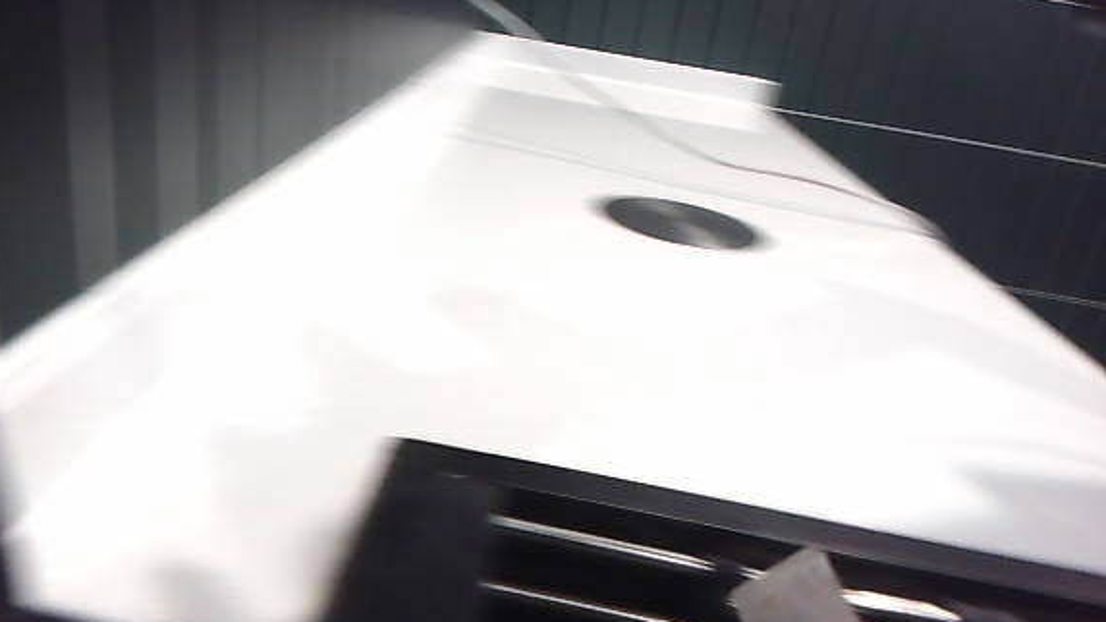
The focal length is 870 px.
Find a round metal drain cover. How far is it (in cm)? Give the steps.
Pixel: (670, 221)
Edges: (603, 204), (758, 243)
Apparent size = √((758 - 603)² + (243 - 204)²) = 160 px
Real size ≈ 15.4 cm
Depth = focal length × real size / apparent size = 870 × 15.4 / 160 = 83.7 cm
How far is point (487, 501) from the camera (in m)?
0.354
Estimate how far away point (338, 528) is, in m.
0.332
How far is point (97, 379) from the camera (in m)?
0.347
